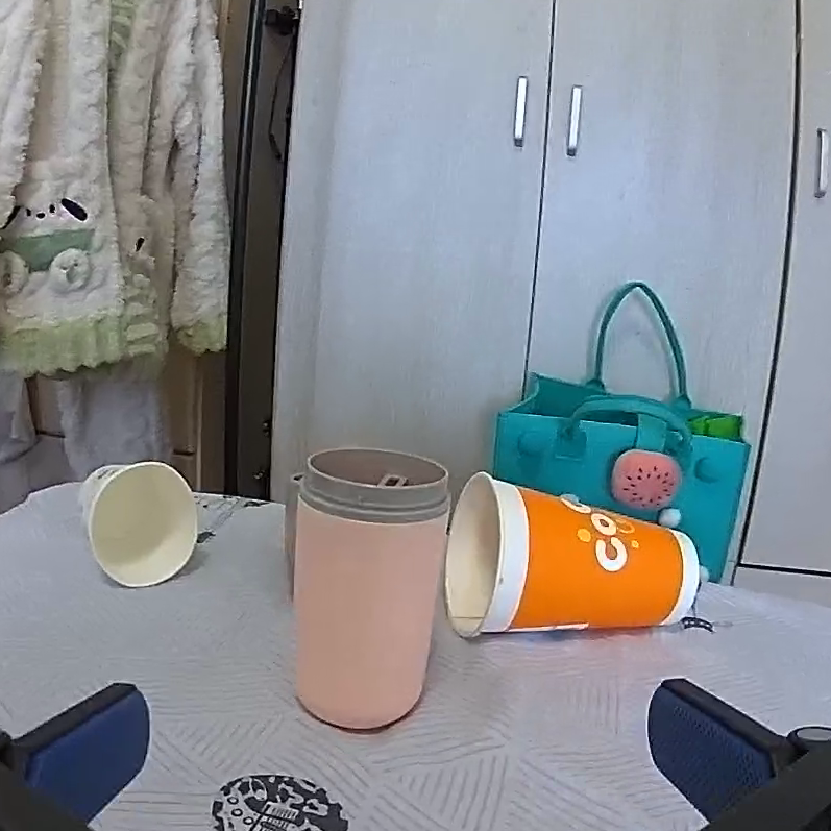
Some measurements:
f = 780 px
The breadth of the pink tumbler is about 59 millimetres.
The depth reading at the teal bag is 851 millimetres.
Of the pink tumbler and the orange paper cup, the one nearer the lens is the pink tumbler.
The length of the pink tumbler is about 119 millimetres.
